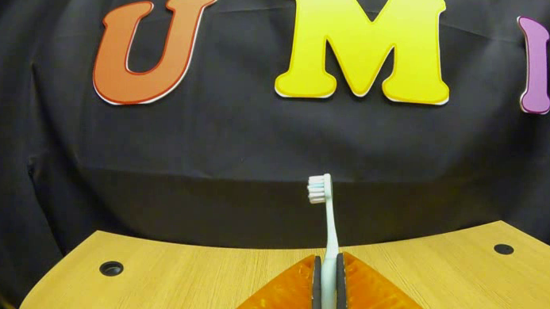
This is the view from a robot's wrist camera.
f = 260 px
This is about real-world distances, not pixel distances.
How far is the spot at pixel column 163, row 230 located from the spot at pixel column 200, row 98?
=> 12 inches
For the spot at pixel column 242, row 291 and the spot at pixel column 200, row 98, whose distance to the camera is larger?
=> the spot at pixel column 200, row 98
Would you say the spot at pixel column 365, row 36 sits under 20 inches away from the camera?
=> yes
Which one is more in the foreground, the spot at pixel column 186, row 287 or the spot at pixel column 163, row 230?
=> the spot at pixel column 186, row 287
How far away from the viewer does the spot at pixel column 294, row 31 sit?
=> 17 inches
